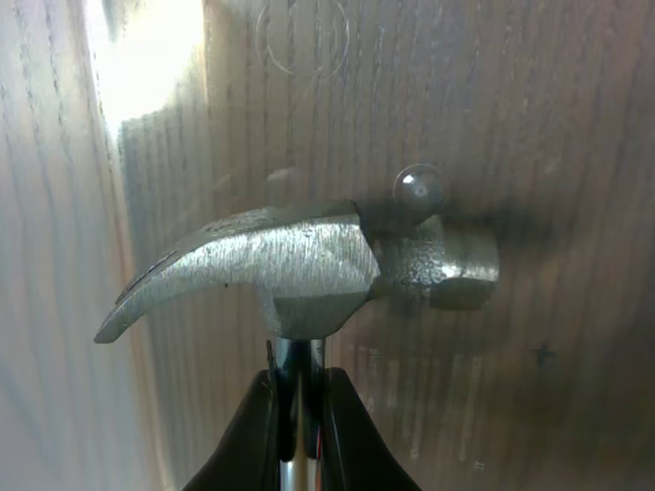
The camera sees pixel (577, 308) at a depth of 0.110 m.
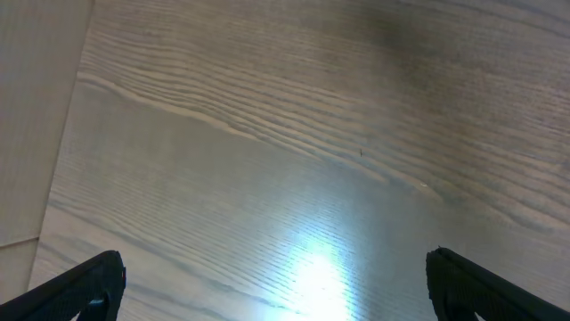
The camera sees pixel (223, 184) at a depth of 0.369 m.
